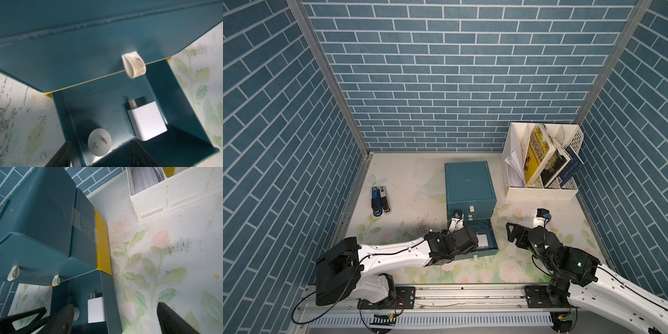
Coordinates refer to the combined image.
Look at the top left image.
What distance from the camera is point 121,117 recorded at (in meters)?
0.18

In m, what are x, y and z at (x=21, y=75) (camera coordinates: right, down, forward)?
(-0.065, -0.005, 0.060)

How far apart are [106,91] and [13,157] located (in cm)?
19.0

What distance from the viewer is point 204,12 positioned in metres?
0.08

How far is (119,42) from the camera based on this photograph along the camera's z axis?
0.07 meters

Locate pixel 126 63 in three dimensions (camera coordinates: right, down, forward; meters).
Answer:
(0.012, -0.017, 0.088)

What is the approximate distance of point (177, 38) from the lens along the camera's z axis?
9.9 centimetres

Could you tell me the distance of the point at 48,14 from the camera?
39 mm

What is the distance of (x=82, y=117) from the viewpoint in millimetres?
166

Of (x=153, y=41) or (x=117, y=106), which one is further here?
(x=117, y=106)

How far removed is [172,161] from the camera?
13.5 centimetres

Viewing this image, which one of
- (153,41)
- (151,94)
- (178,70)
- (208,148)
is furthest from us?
(178,70)

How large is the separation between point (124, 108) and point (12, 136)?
0.668 feet

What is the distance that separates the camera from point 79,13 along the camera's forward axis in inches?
1.72

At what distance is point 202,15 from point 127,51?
0.06 metres

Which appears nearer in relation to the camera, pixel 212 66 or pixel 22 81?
pixel 22 81

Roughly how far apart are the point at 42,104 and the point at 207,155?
0.855ft
